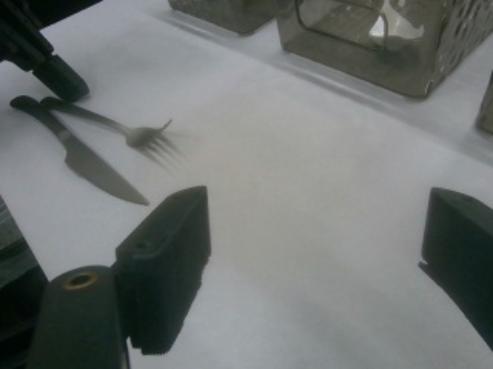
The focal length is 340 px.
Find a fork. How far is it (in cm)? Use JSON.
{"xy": [142, 136], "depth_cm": 27.5}
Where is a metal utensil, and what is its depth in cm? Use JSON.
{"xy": [83, 160], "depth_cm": 26.8}
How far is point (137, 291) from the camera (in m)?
0.065
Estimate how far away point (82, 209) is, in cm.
23.5
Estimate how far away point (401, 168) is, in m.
0.215
